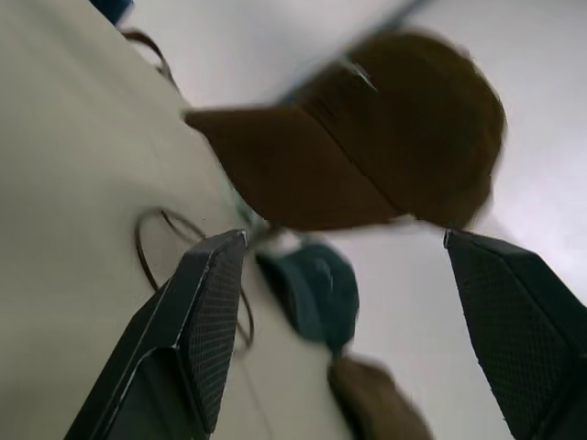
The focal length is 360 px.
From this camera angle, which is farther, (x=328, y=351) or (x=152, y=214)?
(x=328, y=351)

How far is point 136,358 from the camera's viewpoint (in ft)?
0.184

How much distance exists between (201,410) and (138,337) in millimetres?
19

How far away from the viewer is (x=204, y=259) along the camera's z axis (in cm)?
7.7

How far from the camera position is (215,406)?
0.074 m

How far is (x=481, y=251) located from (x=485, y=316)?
0.58 inches

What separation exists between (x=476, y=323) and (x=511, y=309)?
1.5 centimetres

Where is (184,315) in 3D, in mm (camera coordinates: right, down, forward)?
(-18, 17, 63)

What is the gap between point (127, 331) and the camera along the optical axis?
0.063 m

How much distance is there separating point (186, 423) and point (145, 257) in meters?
0.237

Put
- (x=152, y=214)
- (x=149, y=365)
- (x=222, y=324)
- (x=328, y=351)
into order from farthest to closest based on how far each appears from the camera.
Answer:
(x=328, y=351), (x=152, y=214), (x=222, y=324), (x=149, y=365)

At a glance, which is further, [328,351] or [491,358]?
[328,351]

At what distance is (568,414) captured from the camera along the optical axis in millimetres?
61

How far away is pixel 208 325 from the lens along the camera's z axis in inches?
2.74

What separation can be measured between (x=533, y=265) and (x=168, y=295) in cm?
7.3

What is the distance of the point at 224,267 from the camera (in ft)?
0.265

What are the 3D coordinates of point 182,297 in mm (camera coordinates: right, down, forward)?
(-20, 14, 67)

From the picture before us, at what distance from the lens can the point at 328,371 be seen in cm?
51.7

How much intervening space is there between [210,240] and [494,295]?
0.217ft

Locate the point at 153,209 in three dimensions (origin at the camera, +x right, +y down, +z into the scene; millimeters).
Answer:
(-130, -10, 349)

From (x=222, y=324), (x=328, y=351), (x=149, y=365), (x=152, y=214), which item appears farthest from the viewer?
(x=328, y=351)

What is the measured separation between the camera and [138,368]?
0.055 metres

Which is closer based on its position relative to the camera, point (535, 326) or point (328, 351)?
point (535, 326)
